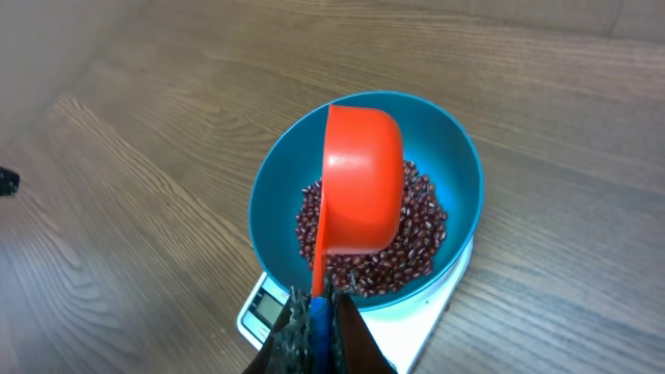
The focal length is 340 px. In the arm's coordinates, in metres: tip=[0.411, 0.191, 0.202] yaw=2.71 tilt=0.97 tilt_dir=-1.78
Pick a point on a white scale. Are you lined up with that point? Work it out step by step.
White scale: pixel (413, 324)
Spot straight below the gripper: (409, 349)
Error right in the picture ≈ 0.005 m
Error up in the picture ≈ 0.016 m
Picture right, in the arm's axes = (cos(yaw), sin(yaw)) = (cos(2.71), sin(2.71)) = (-0.908, 0.418)
Picture up, in the arm's axes = (-sin(yaw), cos(yaw)) = (-0.418, -0.908)
Move = error right × picture right + error up × picture up = 0.005 × (-0.908, 0.418) + 0.016 × (-0.418, -0.908) = (-0.011, -0.012) m
Target = tip + move = (0.411, 0.191) + (-0.011, -0.012) = (0.400, 0.179) m
Distance to move = √((-0.011)² + (-0.012)²) = 0.016 m
Lined up (within 0.02 m)? 0.016 < 0.02, so yes
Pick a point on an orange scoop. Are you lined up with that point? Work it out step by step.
Orange scoop: pixel (362, 178)
Spot straight below the gripper: (409, 349)
Error right in the picture ≈ 0.011 m, after correcting for the viewing angle (in raw pixels, the point is left of the landing spot)
Error up in the picture ≈ 0.040 m
Picture right, in the arm's axes = (cos(yaw), sin(yaw)) = (cos(2.71), sin(2.71)) = (-0.908, 0.418)
Picture up, in the arm's axes = (-sin(yaw), cos(yaw)) = (-0.418, -0.908)
Move = error right × picture right + error up × picture up = 0.011 × (-0.908, 0.418) + 0.040 × (-0.418, -0.908) = (-0.027, -0.032) m
Target = tip + move = (0.411, 0.191) + (-0.027, -0.032) = (0.384, 0.159) m
Distance to move = √((-0.027)² + (-0.032)²) = 0.042 m
Lined up (within 0.02 m)? 0.042 ≥ 0.02, so no
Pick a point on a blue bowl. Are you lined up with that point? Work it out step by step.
Blue bowl: pixel (463, 170)
Spot straight below the gripper: (409, 349)
Error right in the picture ≈ 0.057 m
Error up in the picture ≈ 0.109 m
Picture right, in the arm's axes = (cos(yaw), sin(yaw)) = (cos(2.71), sin(2.71)) = (-0.908, 0.418)
Picture up, in the arm's axes = (-sin(yaw), cos(yaw)) = (-0.418, -0.908)
Move = error right × picture right + error up × picture up = 0.057 × (-0.908, 0.418) + 0.109 × (-0.418, -0.908) = (-0.097, -0.075) m
Target = tip + move = (0.411, 0.191) + (-0.097, -0.075) = (0.314, 0.116) m
Distance to move = √((-0.097)² + (-0.075)²) = 0.123 m
Lined up (within 0.02 m)? 0.123 ≥ 0.02, so no
